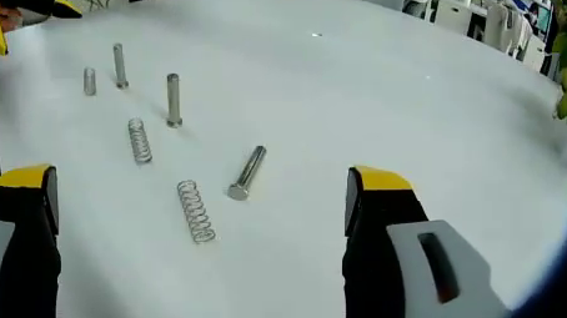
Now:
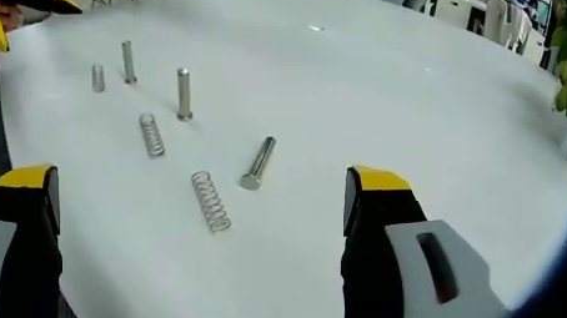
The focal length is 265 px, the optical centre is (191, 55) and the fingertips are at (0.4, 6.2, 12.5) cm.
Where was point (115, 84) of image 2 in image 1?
[106, 88]
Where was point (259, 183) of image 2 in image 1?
[246, 194]
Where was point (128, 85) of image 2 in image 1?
[119, 89]
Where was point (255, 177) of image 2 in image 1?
[243, 188]
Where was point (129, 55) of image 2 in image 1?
[120, 59]
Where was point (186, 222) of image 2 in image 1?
[172, 231]
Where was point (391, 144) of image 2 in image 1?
[388, 148]
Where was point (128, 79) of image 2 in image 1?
[119, 83]
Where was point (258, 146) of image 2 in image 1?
[248, 155]
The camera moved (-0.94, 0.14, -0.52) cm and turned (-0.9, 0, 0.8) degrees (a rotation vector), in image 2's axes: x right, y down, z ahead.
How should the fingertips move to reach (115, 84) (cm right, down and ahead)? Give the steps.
Match in image 1: (106, 88)
Lens distortion: small
Without the rotation = (106, 88) rotated by (0.9, 0, -0.8) degrees = (107, 85)
Shift in x = 107 - 115 = -8 px, too small to triangulate
Depth: about 34.7 cm
Right of the camera: about -10.3 cm
Down from the camera: about 3.9 cm
Offset = (right, down, depth) - fingertips = (-10.3, 3.9, 34.7) - (0.4, 6.2, 12.5) = (-10.7, -2.3, 22.2) cm
Would closing now pinch that exact spot? no
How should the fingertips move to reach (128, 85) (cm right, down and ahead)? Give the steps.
Match in image 1: (119, 89)
Lens distortion: small
Without the rotation = (119, 89) rotated by (0.9, 0, -0.8) degrees = (120, 86)
Shift in x = 120 - 128 = -8 px, too small to triangulate
Depth: about 34.4 cm
Right of the camera: about -8.5 cm
Down from the camera: about 4.0 cm
Offset = (right, down, depth) - fingertips = (-8.5, 4.0, 34.4) - (0.4, 6.2, 12.5) = (-8.9, -2.2, 21.9) cm
Would closing now pinch that exact spot? no
